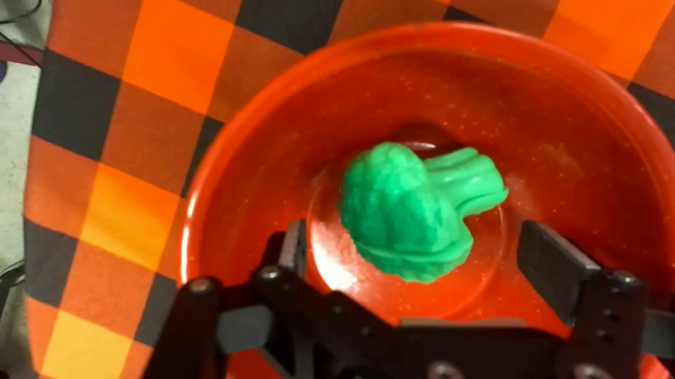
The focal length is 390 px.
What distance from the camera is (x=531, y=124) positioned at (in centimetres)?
13.5

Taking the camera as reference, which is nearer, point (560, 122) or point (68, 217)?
point (560, 122)

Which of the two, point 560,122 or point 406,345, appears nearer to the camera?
point 406,345

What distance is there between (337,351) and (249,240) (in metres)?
0.079

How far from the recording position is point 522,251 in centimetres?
15.8

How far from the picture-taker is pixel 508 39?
0.108 meters

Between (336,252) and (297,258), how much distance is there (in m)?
0.051

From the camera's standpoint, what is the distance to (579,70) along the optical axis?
0.348 ft

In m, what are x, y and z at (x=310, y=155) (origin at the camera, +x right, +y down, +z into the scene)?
(-0.012, -0.015, 0.157)

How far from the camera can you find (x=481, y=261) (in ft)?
0.571

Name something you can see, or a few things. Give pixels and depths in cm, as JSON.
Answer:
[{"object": "green broccoli", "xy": [406, 216], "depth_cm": 12.6}]

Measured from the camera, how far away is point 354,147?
16.4 centimetres

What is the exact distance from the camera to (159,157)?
0.592 feet

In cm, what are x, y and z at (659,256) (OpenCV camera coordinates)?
(9.6, 2.0, 11.6)

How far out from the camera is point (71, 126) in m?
0.180

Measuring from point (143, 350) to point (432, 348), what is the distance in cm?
18.1

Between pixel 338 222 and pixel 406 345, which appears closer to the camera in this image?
pixel 406 345

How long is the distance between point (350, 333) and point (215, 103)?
0.127m
